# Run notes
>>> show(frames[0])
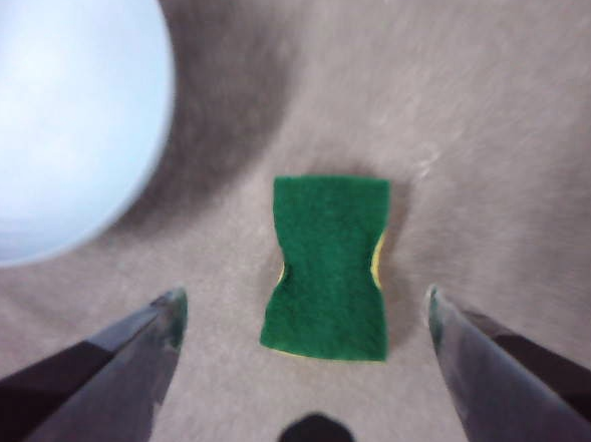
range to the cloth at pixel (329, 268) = 25 centimeters
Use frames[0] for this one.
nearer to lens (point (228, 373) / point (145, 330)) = point (145, 330)
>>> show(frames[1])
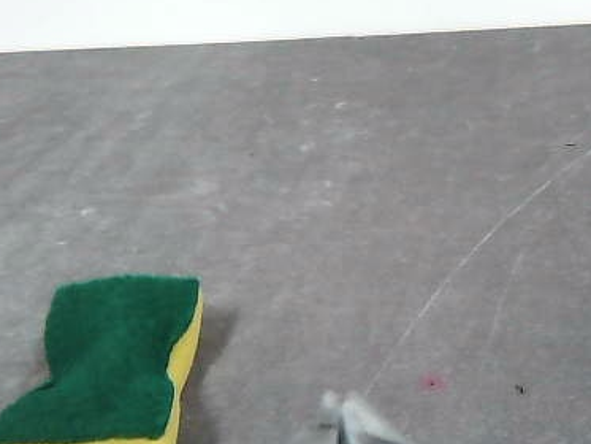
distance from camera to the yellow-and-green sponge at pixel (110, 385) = 27 centimeters
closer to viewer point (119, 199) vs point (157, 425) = point (157, 425)
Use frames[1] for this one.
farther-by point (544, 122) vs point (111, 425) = 27 centimeters
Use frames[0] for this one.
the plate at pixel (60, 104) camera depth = 30 centimeters
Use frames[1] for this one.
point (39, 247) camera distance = 44 centimeters
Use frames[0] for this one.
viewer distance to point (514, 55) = 29 centimeters
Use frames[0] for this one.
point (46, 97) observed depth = 30 centimeters
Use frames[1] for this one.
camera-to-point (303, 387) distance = 31 centimeters
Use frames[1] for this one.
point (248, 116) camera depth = 60 centimeters
